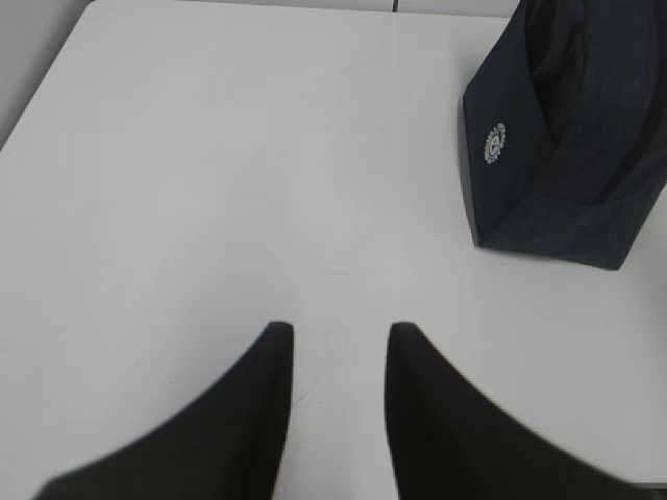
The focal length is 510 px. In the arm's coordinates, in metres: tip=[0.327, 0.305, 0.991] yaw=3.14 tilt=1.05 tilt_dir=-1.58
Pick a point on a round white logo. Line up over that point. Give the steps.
Round white logo: at (494, 145)
Where the gripper would land: below the picture
Gap right in the picture: about 0.142 m
Gap up in the picture: about 0.297 m
Picture right, in the arm's axes = (cos(yaw), sin(yaw)) = (cos(3.14), sin(3.14)) = (-1.000, 0.002)
Picture up, in the arm's axes = (-sin(yaw), cos(yaw)) = (-0.002, -1.000)
Move = gap right * picture right + gap up * picture up = 0.142 * (-1.000, 0.002) + 0.297 * (-0.002, -1.000) = (-0.143, -0.297) m
Goal = tip + move = (0.327, 0.305) + (-0.143, -0.297) = (0.184, 0.008) m
Length of the move = sqrt((-0.143)^2 + (-0.297)^2) = 0.330 m
Lined up before the move (within 0.02 m)? 0.330 >= 0.02, so no
